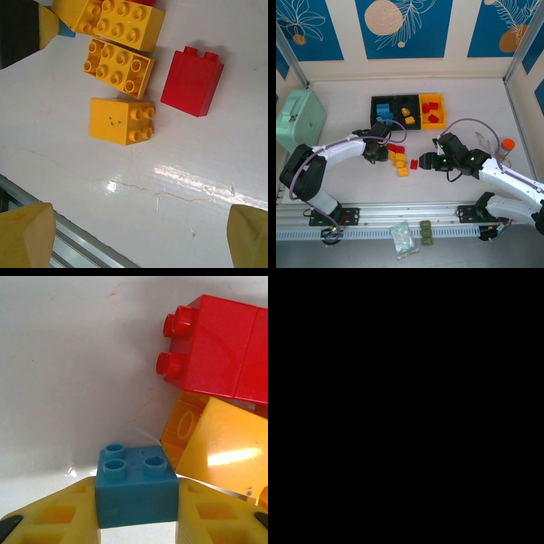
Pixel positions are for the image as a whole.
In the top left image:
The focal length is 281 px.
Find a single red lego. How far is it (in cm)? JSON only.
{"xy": [192, 83], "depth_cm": 18.8}
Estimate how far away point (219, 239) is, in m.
0.199
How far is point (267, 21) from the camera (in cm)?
17.2
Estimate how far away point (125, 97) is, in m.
0.241
